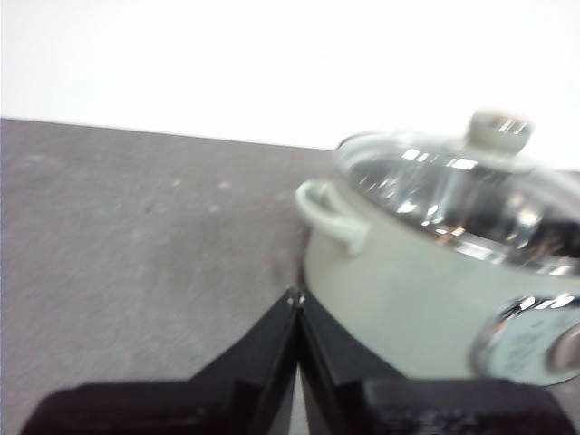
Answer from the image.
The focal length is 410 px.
* **the pot at column 426, row 300 distance from viewpoint:** 10.6 inches
* **the spot at pixel column 176, row 300 distance from viewpoint:** 14.4 inches
* **the spot at pixel column 109, row 48 distance from viewpoint:** 25.8 inches
* **the spot at pixel column 450, row 18 distance from viewpoint:** 29.0 inches
* **the spot at pixel column 144, row 345 distance from viewpoint:** 12.4 inches
* **the spot at pixel column 507, row 67 distance from viewpoint:** 31.8 inches
* **nearest pick (the spot at pixel column 301, row 167, the spot at pixel column 33, row 291):** the spot at pixel column 33, row 291
* **point-to-point distance the spot at pixel column 507, row 67–the pot at column 426, row 300:** 28.4 inches
